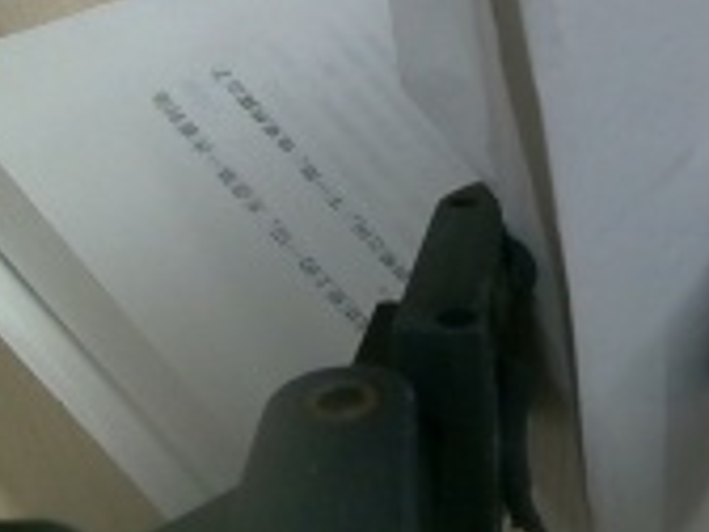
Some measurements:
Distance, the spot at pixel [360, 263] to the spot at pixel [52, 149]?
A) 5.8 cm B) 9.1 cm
A
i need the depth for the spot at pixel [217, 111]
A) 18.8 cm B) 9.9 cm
A
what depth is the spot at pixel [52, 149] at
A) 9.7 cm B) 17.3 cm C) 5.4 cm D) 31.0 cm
B
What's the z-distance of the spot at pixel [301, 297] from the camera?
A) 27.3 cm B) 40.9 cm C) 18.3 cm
C
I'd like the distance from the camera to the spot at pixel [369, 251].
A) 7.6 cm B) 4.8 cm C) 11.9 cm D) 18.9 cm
D
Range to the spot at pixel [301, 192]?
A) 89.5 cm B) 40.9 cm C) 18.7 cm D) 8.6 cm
C
